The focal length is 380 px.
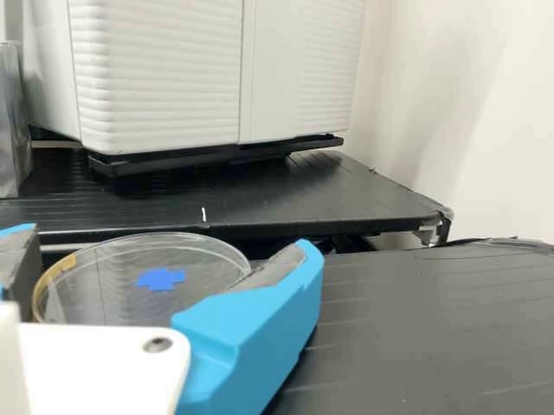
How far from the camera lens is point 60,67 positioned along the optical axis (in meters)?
0.30

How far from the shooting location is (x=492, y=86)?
1.137ft

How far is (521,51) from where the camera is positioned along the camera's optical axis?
0.32m

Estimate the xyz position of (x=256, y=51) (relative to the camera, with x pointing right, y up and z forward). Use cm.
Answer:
(-2.2, 14.2, 34.3)

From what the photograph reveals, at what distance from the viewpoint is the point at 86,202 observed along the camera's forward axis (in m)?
0.30

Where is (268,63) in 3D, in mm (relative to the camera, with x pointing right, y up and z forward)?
(-11, 136, 358)

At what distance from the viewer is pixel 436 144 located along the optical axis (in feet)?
1.35

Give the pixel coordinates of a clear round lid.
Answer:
(187,298)

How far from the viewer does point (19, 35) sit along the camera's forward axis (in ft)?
1.14

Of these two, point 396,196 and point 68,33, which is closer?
point 68,33

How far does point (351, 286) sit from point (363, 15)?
367 millimetres

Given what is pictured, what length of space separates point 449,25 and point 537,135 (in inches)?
5.99

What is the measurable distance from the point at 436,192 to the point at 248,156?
0.21 m

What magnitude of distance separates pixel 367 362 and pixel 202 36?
27.0 centimetres

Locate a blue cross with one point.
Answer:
[161, 278]

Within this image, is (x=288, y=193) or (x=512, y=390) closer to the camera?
(x=512, y=390)

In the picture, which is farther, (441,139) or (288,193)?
(441,139)

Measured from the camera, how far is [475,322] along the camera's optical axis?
0.17 metres

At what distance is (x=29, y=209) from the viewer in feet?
0.92
